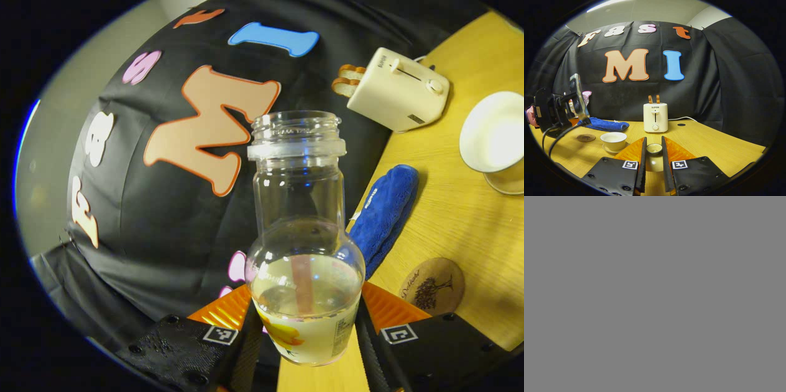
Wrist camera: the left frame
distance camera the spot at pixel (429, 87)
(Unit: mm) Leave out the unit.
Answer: 179
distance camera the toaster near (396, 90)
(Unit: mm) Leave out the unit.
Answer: 212
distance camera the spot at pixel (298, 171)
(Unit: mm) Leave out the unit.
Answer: 75
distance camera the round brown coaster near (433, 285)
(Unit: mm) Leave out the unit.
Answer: 114
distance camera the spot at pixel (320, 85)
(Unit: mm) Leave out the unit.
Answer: 434
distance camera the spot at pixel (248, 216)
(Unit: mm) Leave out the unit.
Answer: 522
